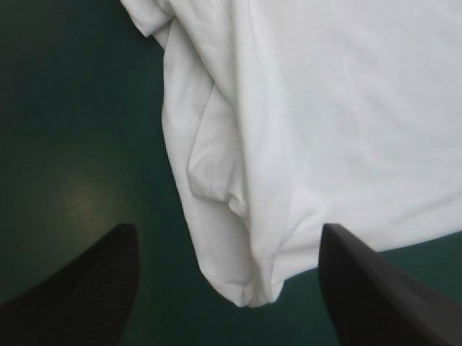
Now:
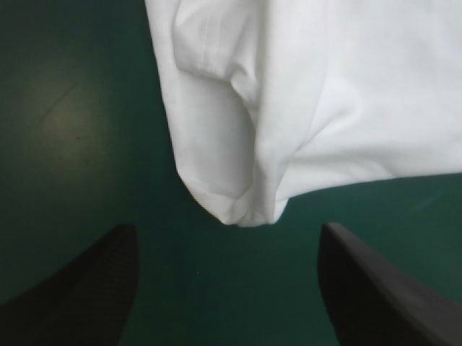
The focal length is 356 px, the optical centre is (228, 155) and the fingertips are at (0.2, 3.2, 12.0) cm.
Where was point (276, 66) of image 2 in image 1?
[256, 194]
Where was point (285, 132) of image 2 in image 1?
[268, 235]
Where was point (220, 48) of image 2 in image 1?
[219, 182]
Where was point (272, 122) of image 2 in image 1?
[259, 230]
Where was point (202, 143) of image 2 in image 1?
[215, 246]
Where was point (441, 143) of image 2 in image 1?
[384, 227]
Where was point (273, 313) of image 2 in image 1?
out of view
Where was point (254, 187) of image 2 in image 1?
[255, 276]
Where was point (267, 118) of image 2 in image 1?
[255, 227]
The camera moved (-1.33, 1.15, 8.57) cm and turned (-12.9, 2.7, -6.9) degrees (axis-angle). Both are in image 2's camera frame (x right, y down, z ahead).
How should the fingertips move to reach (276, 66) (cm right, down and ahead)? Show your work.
In image 1: (256, 194)
Lens distortion: small
With the camera's turn undone = (256, 194) rotated by (12.9, -2.7, 6.9) degrees = (239, 116)
Disparity in y = 116 - 66 = 50 px
Pixels from centre = 116 - 155 = -39 px
Depth = (focal length * move down - pixels from centre * move ahead) / disparity = (356 * 1.15 - (-39) * 8.57) / 50 = (409.4 - (-334.23)) / 50 = 743.63 / 50 = 14.9 cm
Right of the camera = (x - centre x) * depth / focal length = (276 - 228) * 14.9 / 356 = 2.0 cm
Down from the camera = (y - centre y) * depth / focal length = (66 - 155) * 14.9 / 356 = -3.7 cm
Offset = (right, down, depth) - fingertips = (2.0, -3.7, 14.9) - (0.2, 3.2, 12.0) = (1.8, -6.9, 2.9) cm
Between the fingers? no
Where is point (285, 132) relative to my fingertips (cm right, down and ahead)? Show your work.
In image 1: (268, 235)
Lens distortion: small
With the camera's turn undone = (268, 235) rotated by (12.9, -2.7, 6.9) degrees = (245, 157)
Disparity in x = 245 - 285 = -40 px
Pixels from centre = 245 - 228 = 17 px
Depth = (focal length * move right - pixels from centre * move ahead) / disparity = (356 * (-1.33) - 17 * 8.57) / (-40) = (-473.48 - 145.69) / (-40) = -619.17 / (-40) = 15.5 cm
Right of the camera = (x - centre x) * depth / focal length = (285 - 228) * 15.5 / 356 = 2.5 cm
Down from the camera = (y - centre y) * depth / focal length = (132 - 155) * 15.5 / 356 = -1.0 cm
Offset = (right, down, depth) - fingertips = (2.5, -1.0, 15.5) - (0.2, 3.2, 12.0) = (2.3, -4.2, 3.5) cm
Between the fingers? no
